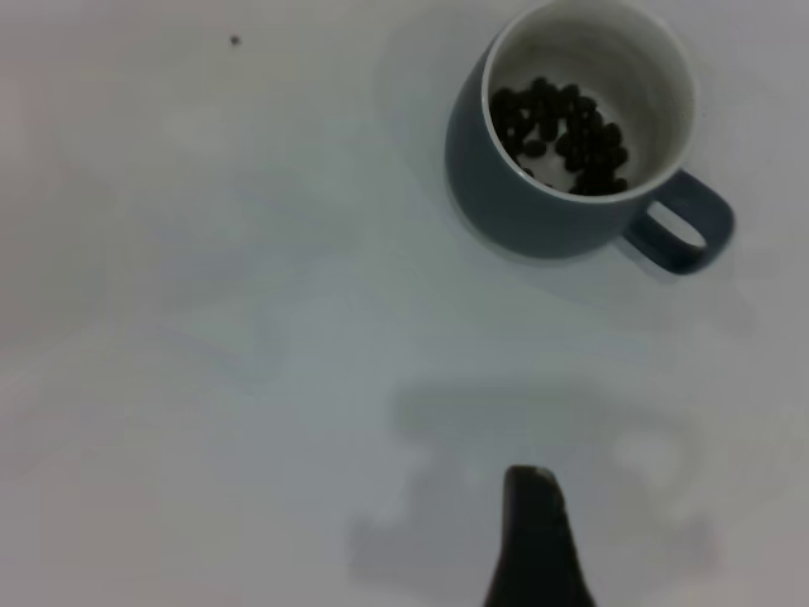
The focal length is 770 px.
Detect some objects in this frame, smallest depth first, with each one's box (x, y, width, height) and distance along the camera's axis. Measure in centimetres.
1. dark blue mug: [446, 0, 288, 274], 32.9 cm
2. black bean: [608, 147, 20, 22], 35.3 cm
3. black bean: [590, 150, 17, 19], 35.5 cm
4. black bean: [602, 123, 21, 24], 35.6 cm
5. black bean: [490, 87, 26, 22], 35.7 cm
6. black bean: [503, 111, 19, 18], 35.7 cm
7. black bean: [575, 96, 22, 20], 35.9 cm
8. black bean: [566, 115, 17, 24], 35.9 cm
9. black bean: [517, 90, 18, 20], 35.9 cm
10. black bean: [560, 83, 20, 18], 35.9 cm
11. black bean: [565, 152, 18, 20], 35.9 cm
12. black bean: [513, 119, 22, 21], 36.0 cm
13. black bean: [555, 133, 18, 24], 36.0 cm
14. black bean: [531, 97, 20, 24], 36.0 cm
15. black bean: [540, 118, 19, 24], 36.1 cm
16. black bean: [523, 139, 24, 19], 36.2 cm

